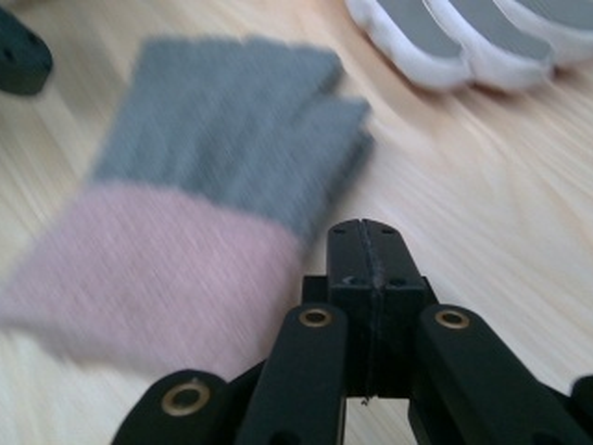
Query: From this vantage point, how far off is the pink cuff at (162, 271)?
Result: 141 millimetres
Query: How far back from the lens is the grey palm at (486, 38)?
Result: 162 millimetres
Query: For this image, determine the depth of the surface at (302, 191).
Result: 157 millimetres
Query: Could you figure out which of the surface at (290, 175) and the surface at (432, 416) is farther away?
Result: The surface at (290, 175)
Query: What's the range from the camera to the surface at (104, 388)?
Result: 143 millimetres
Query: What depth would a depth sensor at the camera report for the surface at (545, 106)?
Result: 175 millimetres
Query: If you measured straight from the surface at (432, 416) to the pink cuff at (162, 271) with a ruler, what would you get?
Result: 104 millimetres
